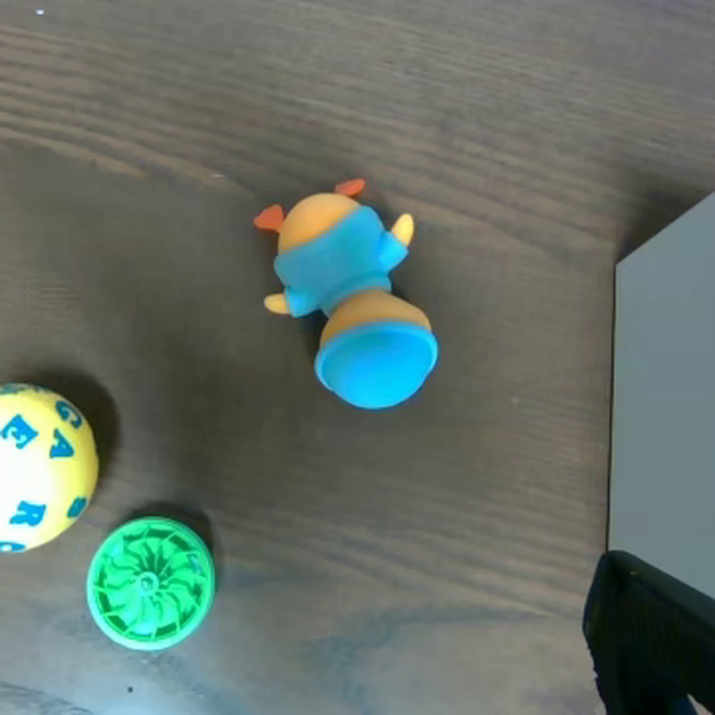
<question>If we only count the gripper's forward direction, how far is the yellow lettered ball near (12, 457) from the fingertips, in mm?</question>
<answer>approximately 124 millimeters</answer>
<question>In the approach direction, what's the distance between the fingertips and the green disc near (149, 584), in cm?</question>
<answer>approximately 12.2 centimeters</answer>
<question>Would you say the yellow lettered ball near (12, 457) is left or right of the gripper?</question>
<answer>left</answer>
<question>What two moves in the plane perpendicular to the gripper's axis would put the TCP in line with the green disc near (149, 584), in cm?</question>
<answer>left by 4.8 centimeters, then down by 12.4 centimeters</answer>
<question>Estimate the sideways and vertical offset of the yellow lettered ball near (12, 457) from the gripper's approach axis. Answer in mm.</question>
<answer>left by 94 millimeters, then down by 64 millimeters</answer>
